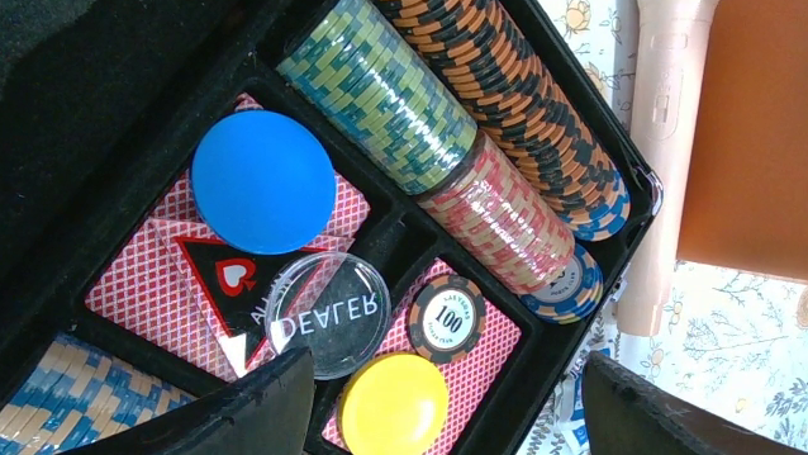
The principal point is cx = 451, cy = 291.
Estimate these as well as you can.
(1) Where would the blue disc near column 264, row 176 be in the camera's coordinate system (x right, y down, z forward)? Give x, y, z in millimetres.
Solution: (-65, -40, 188)
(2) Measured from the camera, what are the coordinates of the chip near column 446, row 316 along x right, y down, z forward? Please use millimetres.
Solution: (-2, 11, 239)
